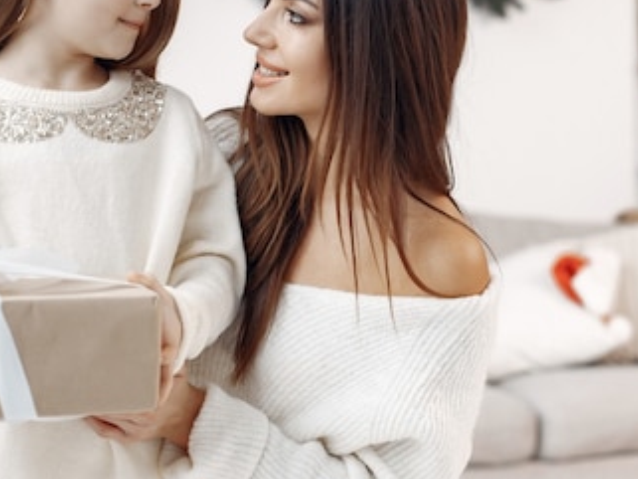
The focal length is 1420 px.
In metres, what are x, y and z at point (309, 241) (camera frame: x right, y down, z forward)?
(-0.01, 0.00, 1.46)

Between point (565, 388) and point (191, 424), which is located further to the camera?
point (565, 388)

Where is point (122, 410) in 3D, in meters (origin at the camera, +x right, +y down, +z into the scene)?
(-0.15, 0.13, 1.13)

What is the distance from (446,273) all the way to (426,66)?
21cm

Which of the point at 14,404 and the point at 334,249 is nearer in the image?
the point at 14,404

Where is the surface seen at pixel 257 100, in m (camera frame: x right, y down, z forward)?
(-0.06, -0.14, 1.44)

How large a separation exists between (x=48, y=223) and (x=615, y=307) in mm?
2708

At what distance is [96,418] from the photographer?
132 cm

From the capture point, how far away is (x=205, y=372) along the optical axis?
149 centimetres

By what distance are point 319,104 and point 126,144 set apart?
194 millimetres

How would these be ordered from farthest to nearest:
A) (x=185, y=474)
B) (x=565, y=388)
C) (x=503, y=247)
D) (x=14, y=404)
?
(x=503, y=247)
(x=565, y=388)
(x=185, y=474)
(x=14, y=404)

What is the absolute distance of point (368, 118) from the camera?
140cm

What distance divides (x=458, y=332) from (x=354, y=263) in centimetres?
13

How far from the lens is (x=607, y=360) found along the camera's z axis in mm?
3815

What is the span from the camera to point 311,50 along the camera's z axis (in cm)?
140

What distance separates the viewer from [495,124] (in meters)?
4.65

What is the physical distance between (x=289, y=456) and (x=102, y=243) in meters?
0.27

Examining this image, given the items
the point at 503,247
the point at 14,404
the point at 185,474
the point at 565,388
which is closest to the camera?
the point at 14,404

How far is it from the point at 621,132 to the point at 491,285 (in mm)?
3447

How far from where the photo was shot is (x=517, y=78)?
15.3 ft

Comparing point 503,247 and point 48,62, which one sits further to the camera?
point 503,247

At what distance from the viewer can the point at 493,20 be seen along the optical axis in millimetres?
4591

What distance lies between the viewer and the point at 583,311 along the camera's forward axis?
12.3ft
